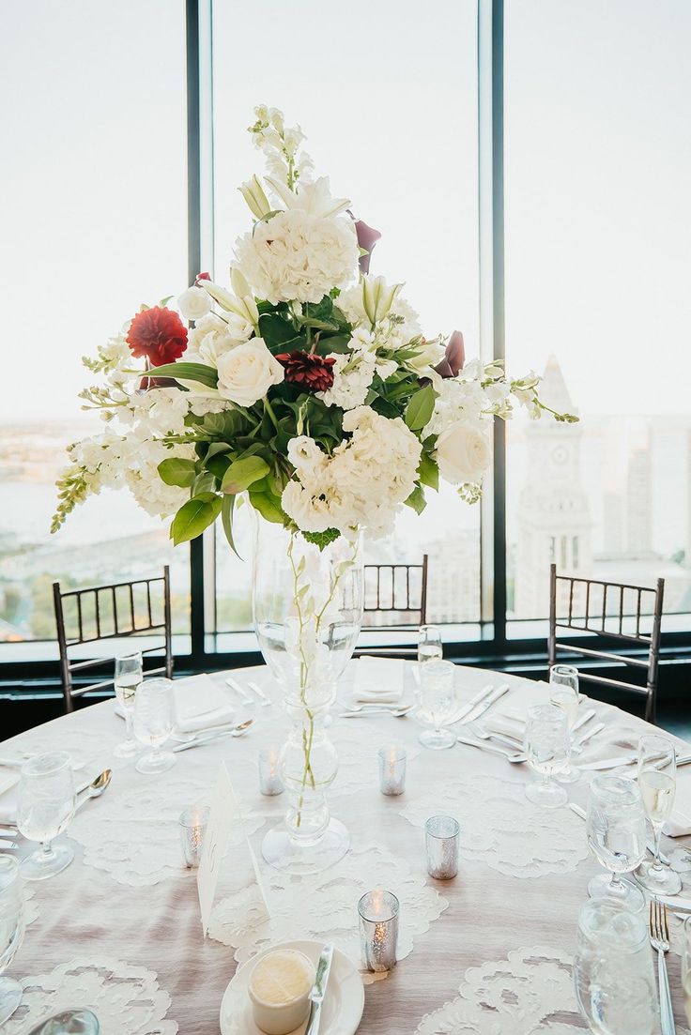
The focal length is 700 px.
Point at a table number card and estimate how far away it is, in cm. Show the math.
Location: (220, 844)
Endpoints: (206, 935), (223, 763)
Apparent span = sqrt((223 - 206)**2 + (935 - 763)**2) = 173 px
True span ~ 20.5 cm
Distance from the camera = focal length * true span / apparent span = 700 * 20.5 / 173 = 82.9 cm
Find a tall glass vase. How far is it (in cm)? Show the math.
Location: (308, 677)
Endpoints: (299, 534), (308, 870)
Apparent span = sqrt((308 - 299)**2 + (870 - 534)**2) = 336 px
True span ~ 45.9 cm
Distance from the camera = focal length * true span / apparent span = 700 * 45.9 / 336 = 95.6 cm
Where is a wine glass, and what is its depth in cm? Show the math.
Location: (657, 807)
Endpoints: (654, 733), (659, 892)
Apparent span = sqrt((659 - 654)**2 + (892 - 733)**2) = 159 px
True span ~ 20.4 cm
Distance from the camera = focal length * true span / apparent span = 700 * 20.4 / 159 = 89.8 cm
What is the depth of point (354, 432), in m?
0.81
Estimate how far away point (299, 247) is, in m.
0.80
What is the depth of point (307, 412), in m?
0.85
